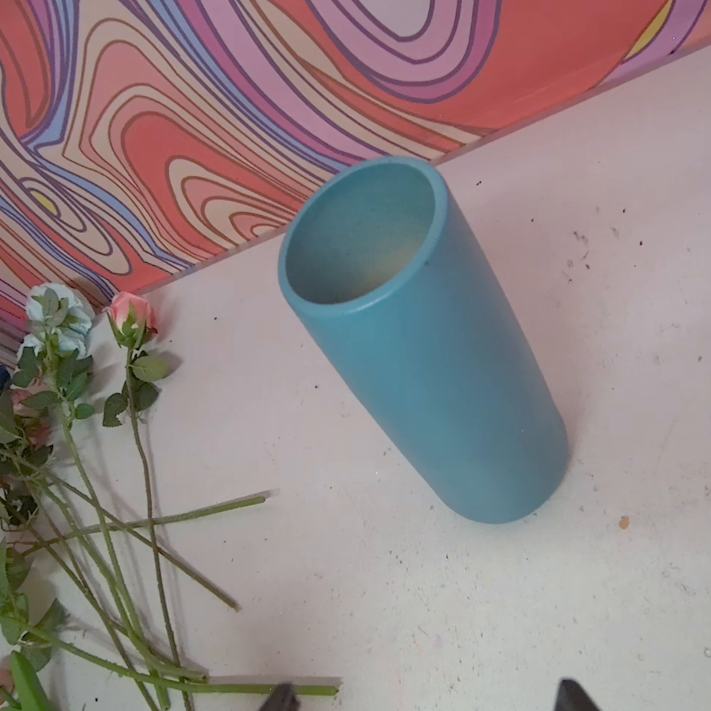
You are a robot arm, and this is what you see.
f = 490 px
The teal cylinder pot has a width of 3in.
